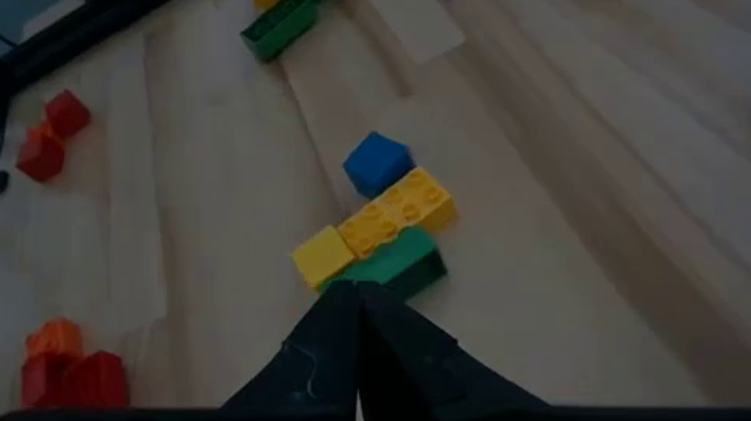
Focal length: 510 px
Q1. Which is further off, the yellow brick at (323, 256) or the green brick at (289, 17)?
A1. green brick

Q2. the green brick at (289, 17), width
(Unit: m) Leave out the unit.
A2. 0.036

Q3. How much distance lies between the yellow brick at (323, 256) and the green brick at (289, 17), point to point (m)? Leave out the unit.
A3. 0.249

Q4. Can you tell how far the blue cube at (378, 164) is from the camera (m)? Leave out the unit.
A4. 0.305

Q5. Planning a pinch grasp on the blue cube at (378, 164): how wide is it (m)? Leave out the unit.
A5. 0.036

